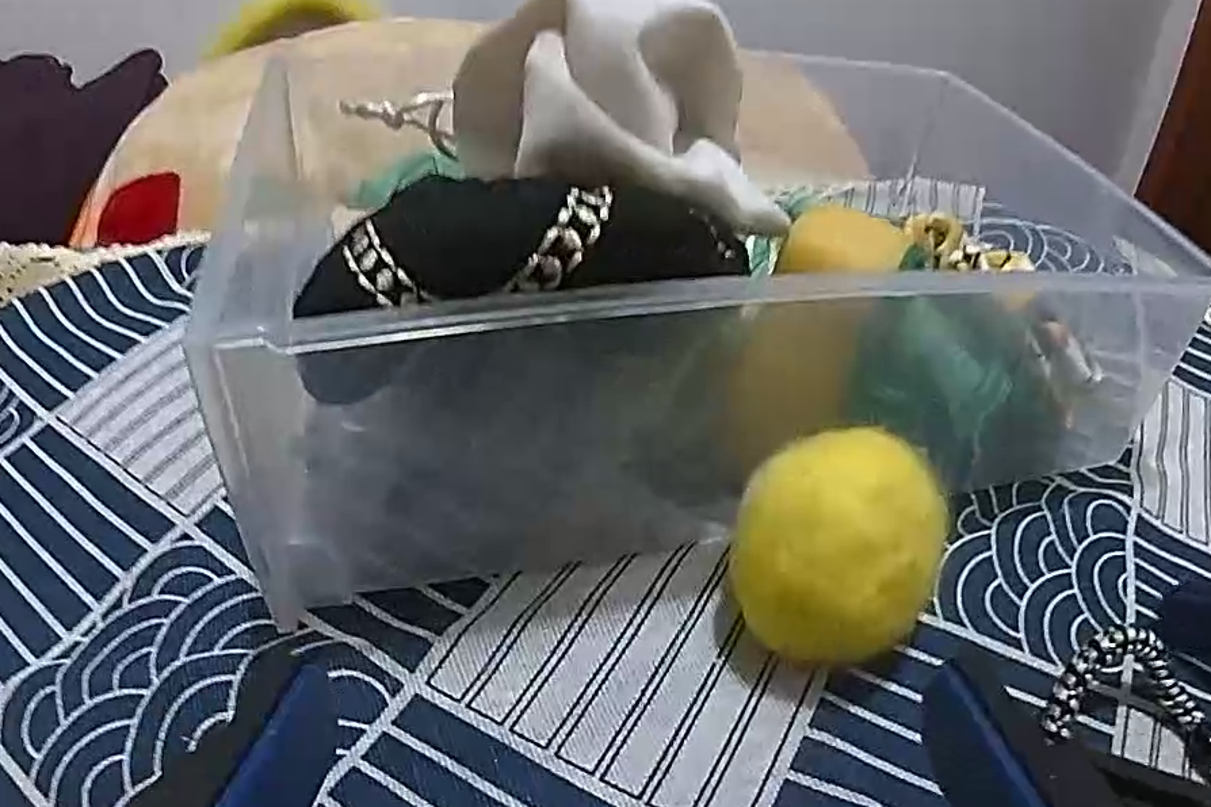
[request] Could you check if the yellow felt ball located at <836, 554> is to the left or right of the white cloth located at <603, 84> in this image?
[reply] Right
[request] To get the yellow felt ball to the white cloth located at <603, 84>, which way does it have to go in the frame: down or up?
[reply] Up
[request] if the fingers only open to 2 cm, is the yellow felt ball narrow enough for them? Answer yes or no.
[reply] No
